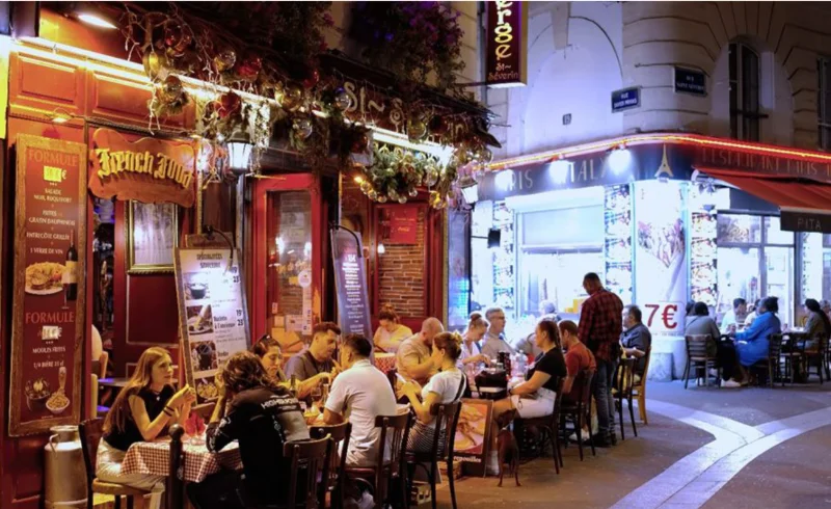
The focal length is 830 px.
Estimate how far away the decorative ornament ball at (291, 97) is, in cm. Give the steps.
Opposite edges: (291, 84), (291, 109)
Real span ~ 24.6 cm
Span in the image = 109 - 84 = 25 px
Distance = focal length * real span / span in the image = 830 * 24.6 / 25 = 816.7 cm
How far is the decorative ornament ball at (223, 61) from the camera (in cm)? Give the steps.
Opposite edges: (213, 60), (236, 60)
Real span ~ 19.8 cm
Span in the image = 236 - 213 = 23 px
Distance = focal length * real span / span in the image = 830 * 19.8 / 23 = 714.5 cm
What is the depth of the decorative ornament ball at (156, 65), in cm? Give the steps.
Opposite edges: (154, 50), (154, 80)
Real span ~ 24.0 cm
Span in the image = 80 - 50 = 30 px
Distance = focal length * real span / span in the image = 830 * 24.0 / 30 = 664.0 cm
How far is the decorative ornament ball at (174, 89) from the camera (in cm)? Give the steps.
Opposite edges: (173, 75), (173, 101)
Real span ~ 21.4 cm
Span in the image = 101 - 75 = 26 px
Distance = focal length * real span / span in the image = 830 * 21.4 / 26 = 683.2 cm
